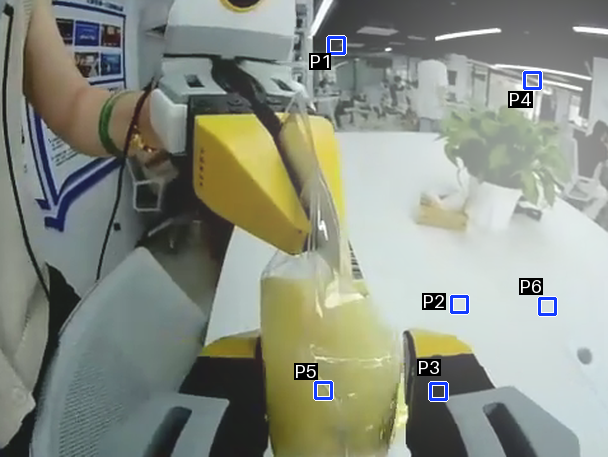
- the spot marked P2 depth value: 40 centimeters
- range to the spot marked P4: 352 centimeters
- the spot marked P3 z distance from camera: 6 centimeters
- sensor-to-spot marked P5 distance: 7 centimeters
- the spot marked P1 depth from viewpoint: 489 centimeters
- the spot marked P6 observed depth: 33 centimeters
